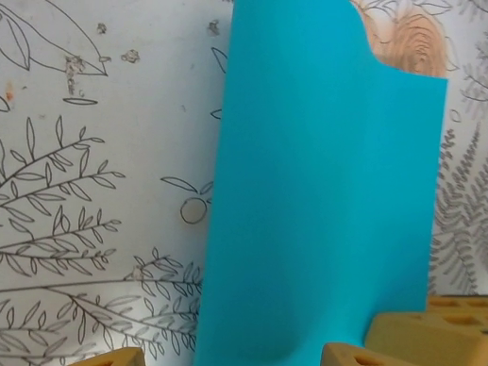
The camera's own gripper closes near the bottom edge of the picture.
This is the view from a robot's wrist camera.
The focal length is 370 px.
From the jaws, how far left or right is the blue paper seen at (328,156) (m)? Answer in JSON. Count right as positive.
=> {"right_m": 0.030}
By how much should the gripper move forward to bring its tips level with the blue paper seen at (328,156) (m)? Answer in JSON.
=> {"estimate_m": 0.043}
